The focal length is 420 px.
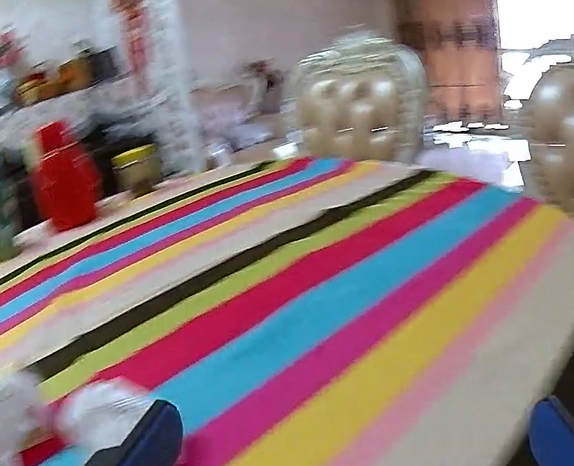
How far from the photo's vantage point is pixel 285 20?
4.233m

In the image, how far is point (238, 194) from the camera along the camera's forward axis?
839mm

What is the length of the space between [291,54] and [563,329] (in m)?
4.557

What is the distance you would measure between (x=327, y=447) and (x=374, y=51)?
1376mm

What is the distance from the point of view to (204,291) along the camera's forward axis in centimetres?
46.9

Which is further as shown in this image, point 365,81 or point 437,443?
point 365,81

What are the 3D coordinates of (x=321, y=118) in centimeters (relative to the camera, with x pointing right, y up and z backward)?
(11.6, 41.3, -148.8)

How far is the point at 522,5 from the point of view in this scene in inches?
156.79

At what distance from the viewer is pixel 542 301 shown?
33.1 centimetres

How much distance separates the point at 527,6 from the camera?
395.4 cm

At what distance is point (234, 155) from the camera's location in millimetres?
3381

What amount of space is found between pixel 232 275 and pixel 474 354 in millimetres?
297

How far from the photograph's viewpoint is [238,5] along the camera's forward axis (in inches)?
149.21

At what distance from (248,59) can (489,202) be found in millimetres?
3836

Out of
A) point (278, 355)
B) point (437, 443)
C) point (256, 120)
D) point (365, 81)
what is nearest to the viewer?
point (437, 443)

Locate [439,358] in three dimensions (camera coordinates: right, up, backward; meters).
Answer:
(0.114, -0.093, -0.293)

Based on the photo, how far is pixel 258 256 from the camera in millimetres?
532

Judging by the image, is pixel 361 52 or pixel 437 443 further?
pixel 361 52

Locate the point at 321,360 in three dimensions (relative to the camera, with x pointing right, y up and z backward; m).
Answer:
(0.026, -0.099, -0.319)

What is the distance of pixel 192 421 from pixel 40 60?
3189mm

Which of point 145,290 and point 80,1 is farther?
point 80,1

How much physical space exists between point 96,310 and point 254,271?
0.204m

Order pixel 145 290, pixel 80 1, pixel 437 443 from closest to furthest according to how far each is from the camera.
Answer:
pixel 437 443
pixel 145 290
pixel 80 1
